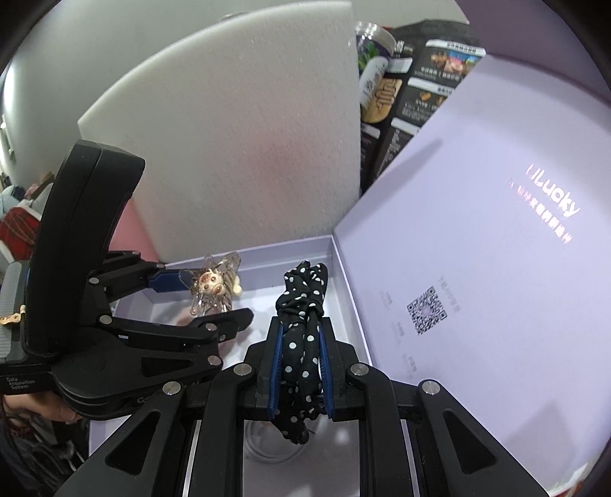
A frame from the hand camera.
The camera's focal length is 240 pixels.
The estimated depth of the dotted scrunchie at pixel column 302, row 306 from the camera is 114 millimetres.
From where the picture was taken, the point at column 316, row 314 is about 111 millimetres away.
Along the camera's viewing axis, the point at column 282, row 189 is 184 millimetres out.
